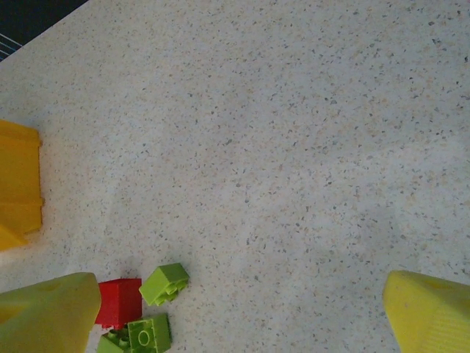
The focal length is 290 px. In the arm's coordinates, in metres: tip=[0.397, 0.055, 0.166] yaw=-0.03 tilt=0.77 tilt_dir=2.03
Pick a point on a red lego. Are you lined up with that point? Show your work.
Red lego: at (120, 301)
Going straight down, the gripper lands at: (319, 257)
Offset right in the image ≈ -0.185 m
Offset up in the image ≈ -0.043 m
Image right, in the arm's axes = (cos(yaw), sin(yaw)) = (cos(-0.03), sin(-0.03)) = (1.000, -0.030)
Image up, in the arm's axes = (-sin(yaw), cos(yaw)) = (0.030, 1.000)
Move = offset right * image right + offset up * image up = -0.185 * (1.000, -0.030) + (-0.043) * (0.030, 1.000) = (-0.186, -0.037) m
New position = tip + move = (0.397, 0.055) + (-0.186, -0.037) = (0.211, 0.018) m
Distance to move = sqrt((-0.186)^2 + (-0.037)^2) = 0.190 m
Lined up (within 0.02 m)? 0.190 >= 0.02, so no
